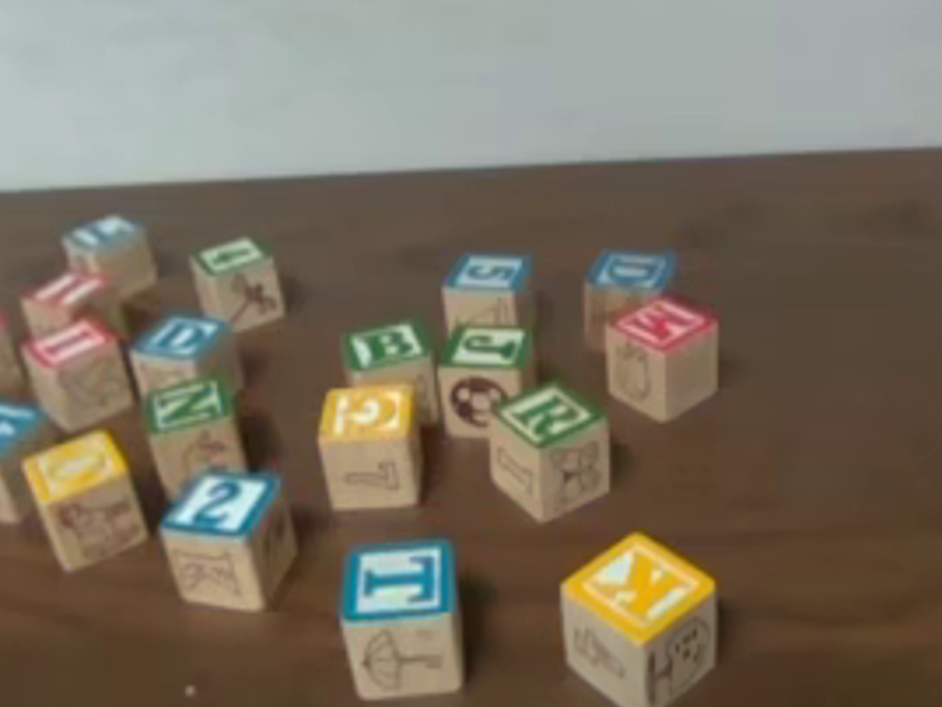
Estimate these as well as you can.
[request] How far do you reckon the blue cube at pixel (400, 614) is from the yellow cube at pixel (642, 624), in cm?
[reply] Estimated: 6.2 centimeters.
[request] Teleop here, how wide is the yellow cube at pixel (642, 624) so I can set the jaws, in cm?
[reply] Maybe 4.5 centimeters.
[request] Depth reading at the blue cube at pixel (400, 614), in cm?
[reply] I'd say 29.8 centimeters.
